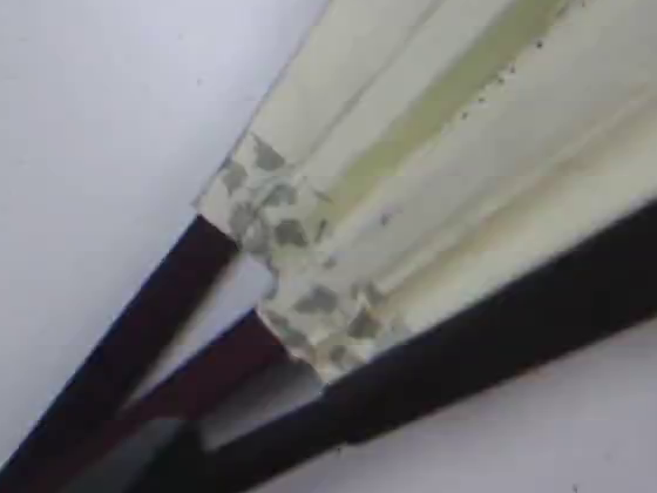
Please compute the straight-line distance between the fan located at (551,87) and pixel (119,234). 96 millimetres
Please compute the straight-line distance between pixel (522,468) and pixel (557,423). 12 millimetres
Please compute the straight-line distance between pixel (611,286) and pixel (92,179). 110 millimetres
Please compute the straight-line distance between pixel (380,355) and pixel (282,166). 43 millimetres
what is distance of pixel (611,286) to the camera 185 millimetres
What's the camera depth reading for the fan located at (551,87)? 187 millimetres
